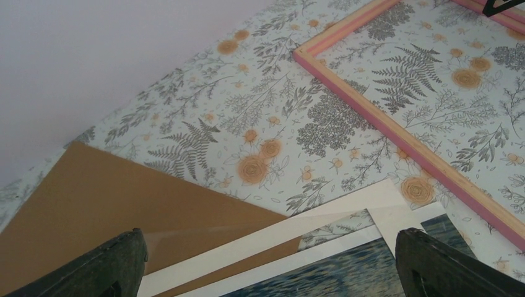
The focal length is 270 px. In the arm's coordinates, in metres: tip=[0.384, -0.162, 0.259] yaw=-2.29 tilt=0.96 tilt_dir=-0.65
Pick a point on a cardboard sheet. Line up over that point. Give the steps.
Cardboard sheet: pixel (101, 196)
Where the gripper would land: (291, 284)
Offset right in the picture ≈ -0.273 m
Offset up in the picture ≈ 0.116 m
Picture right, in the arm's axes = (cos(yaw), sin(yaw)) = (cos(-2.29), sin(-2.29)) = (-0.659, -0.752)
Picture up, in the arm's axes = (-sin(yaw), cos(yaw)) = (0.752, -0.659)
Move = offset right · picture right + offset up · picture up = -0.273 · (-0.659, -0.752) + 0.116 · (0.752, -0.659) = (0.267, 0.129) m
New position = tip + move = (0.384, -0.162) + (0.267, 0.129) = (0.651, -0.033) m
Distance to move = √(0.267² + 0.129²) = 0.297 m
Already lined up (within 0.02 m)? 0.297 ≥ 0.02, so no
